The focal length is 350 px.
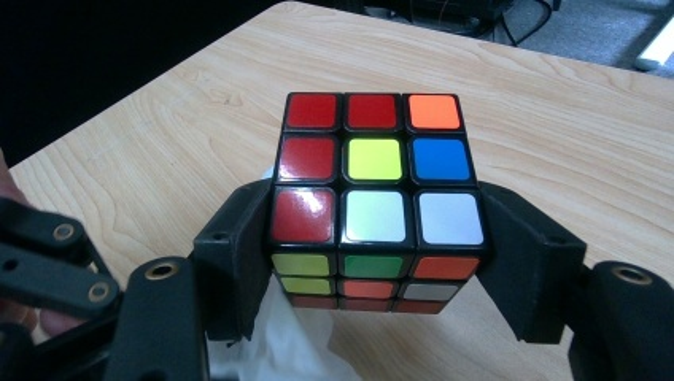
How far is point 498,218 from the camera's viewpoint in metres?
0.074

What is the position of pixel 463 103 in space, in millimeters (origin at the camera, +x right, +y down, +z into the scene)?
(105, -71, 285)

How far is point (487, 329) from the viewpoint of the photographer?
0.573 feet

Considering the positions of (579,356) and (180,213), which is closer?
(579,356)

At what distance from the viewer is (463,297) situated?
0.615 ft

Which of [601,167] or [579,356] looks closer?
[579,356]

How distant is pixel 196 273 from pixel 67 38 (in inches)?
22.91

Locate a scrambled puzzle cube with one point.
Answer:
(374, 191)

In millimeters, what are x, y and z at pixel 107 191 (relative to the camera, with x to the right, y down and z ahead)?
(-208, 1, 311)

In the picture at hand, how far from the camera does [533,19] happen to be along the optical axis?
1.417 metres

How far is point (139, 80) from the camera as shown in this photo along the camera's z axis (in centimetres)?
55.2

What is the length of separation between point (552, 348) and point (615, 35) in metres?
1.560

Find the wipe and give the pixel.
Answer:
[277, 340]

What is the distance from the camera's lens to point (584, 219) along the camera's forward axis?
0.659 feet

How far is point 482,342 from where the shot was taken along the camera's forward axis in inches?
6.76

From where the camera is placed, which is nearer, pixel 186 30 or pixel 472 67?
pixel 472 67

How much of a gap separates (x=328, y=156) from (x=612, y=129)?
24.8 cm

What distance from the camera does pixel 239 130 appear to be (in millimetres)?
328
